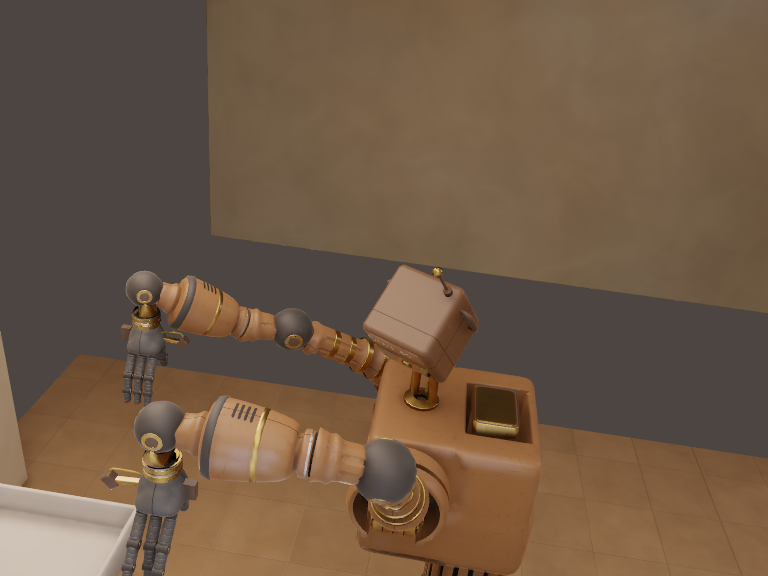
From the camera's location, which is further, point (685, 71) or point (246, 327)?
point (685, 71)

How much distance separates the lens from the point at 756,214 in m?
4.681

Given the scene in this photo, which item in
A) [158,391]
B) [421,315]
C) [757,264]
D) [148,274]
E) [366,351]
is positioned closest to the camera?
[421,315]

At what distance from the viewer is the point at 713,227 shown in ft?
15.603

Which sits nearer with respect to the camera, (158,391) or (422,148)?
(158,391)

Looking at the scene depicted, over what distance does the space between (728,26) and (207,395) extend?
361.4 centimetres

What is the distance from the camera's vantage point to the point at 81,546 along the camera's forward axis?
1.587 metres

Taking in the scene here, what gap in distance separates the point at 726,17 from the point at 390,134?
210.6 centimetres

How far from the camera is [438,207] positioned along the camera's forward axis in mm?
4924

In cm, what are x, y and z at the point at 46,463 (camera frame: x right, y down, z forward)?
(-145.2, 75.5, 308.2)

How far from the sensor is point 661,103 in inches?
174.54

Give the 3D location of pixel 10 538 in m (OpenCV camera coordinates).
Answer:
(-0.828, 0.555, 1.588)

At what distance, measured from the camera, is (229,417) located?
102.6 cm

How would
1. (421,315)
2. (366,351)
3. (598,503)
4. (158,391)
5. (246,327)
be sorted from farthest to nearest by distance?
(158,391) > (598,503) > (366,351) > (246,327) > (421,315)

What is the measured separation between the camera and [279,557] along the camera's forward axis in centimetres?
276.4

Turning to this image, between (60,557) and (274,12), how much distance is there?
370.6 centimetres

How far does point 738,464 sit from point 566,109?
2307mm

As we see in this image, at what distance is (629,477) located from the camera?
11.026 ft

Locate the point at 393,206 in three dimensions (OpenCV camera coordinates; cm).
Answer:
(6.6, -56.5, 496.0)

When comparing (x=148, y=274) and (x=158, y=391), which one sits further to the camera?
(x=158, y=391)

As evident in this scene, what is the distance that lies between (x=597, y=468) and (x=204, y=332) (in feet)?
7.969

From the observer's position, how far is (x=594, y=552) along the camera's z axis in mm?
2937

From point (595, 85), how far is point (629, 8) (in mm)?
468
